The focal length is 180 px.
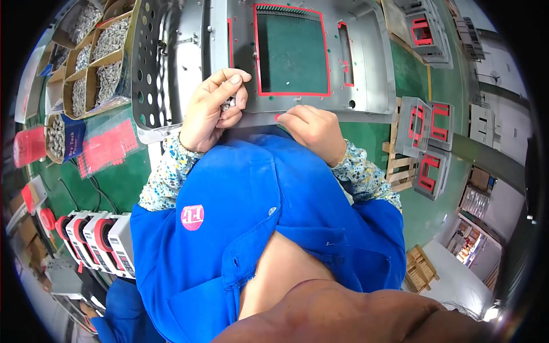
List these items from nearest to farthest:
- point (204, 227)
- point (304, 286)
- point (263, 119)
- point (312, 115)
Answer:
point (304, 286)
point (204, 227)
point (312, 115)
point (263, 119)

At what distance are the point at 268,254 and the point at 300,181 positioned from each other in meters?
0.092

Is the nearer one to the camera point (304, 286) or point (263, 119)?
point (304, 286)

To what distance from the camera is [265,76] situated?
17.60 inches

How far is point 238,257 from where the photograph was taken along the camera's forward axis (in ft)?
0.447

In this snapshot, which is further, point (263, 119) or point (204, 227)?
point (263, 119)

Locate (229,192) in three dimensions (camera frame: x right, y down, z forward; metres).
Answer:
(-0.046, 0.015, 0.190)

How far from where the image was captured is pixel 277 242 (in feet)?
0.558

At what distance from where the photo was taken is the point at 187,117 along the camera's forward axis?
188 mm

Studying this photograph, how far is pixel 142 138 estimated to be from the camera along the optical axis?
0.243 m

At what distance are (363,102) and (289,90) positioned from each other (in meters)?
0.231

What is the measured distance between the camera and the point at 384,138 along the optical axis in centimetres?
154.5

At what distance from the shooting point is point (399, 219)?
0.789ft

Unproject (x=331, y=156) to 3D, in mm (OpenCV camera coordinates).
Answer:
(93, -34, 257)

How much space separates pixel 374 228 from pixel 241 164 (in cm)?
20.8

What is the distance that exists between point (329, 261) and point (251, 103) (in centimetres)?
35.6

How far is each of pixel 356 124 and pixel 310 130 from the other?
154.2cm

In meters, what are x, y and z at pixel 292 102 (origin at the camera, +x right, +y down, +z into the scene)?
(0.054, -0.187, 0.405)

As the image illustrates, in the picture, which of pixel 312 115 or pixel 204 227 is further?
pixel 312 115

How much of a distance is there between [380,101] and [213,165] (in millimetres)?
544

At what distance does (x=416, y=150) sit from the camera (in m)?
1.411

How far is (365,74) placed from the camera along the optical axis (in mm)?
417

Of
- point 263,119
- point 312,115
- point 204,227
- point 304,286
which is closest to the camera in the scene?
point 304,286
